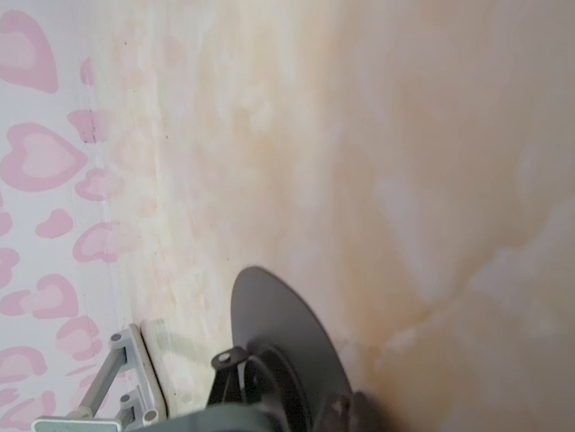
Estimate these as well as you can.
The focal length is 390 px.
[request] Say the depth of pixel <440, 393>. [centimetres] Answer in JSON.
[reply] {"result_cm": 7.3}
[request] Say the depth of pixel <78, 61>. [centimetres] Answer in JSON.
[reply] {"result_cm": 42.5}
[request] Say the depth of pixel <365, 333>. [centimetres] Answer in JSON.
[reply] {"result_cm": 9.0}
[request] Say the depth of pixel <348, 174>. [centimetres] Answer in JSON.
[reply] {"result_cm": 8.5}
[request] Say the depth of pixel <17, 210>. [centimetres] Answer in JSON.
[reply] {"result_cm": 46.9}
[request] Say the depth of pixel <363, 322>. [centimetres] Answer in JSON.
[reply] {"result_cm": 9.0}
